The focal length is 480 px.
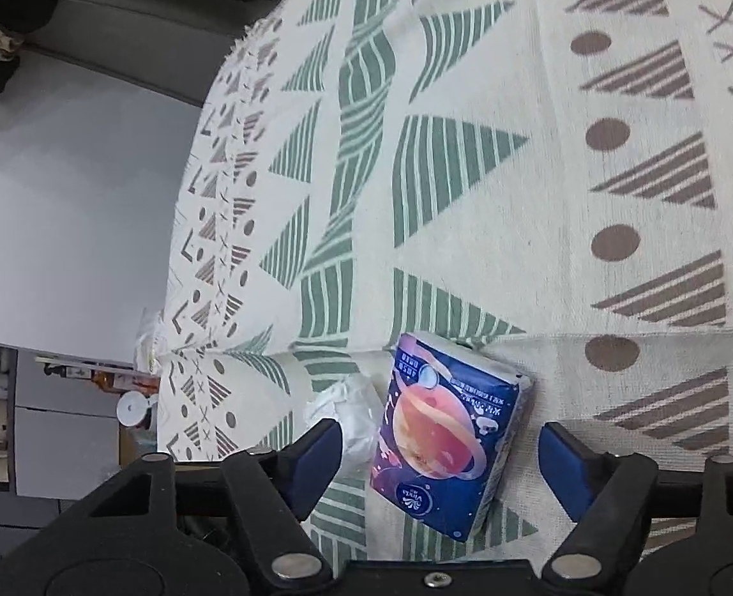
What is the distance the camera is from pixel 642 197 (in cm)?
14.2

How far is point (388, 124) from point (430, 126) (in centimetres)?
4.8

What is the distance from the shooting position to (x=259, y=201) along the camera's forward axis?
0.395 metres

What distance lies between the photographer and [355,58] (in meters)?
0.308

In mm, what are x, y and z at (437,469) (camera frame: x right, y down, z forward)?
(24, 62, 164)

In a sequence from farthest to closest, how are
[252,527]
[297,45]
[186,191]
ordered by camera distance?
[186,191], [297,45], [252,527]

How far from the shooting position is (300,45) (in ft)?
1.293

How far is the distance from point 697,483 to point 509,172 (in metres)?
0.143

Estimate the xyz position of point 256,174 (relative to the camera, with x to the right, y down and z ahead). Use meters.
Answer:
(-0.100, -0.109, 0.408)

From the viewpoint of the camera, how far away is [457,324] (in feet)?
0.626

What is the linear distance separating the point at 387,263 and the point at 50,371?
1729 mm

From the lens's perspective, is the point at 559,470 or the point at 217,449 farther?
the point at 217,449

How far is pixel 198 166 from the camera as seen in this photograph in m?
0.550

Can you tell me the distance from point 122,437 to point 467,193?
265.3 cm

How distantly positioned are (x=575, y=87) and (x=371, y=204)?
115mm

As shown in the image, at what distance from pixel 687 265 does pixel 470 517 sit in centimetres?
11.7

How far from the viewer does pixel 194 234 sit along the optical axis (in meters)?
0.523

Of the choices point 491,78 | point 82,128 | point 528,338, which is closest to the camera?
point 528,338

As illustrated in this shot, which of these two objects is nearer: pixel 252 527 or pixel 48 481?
pixel 252 527

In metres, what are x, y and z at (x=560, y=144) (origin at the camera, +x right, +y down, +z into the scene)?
(0.075, -0.062, 0.170)

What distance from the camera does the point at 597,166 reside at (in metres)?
0.157

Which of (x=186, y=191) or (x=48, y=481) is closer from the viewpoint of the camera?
(x=186, y=191)

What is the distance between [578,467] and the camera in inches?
3.83
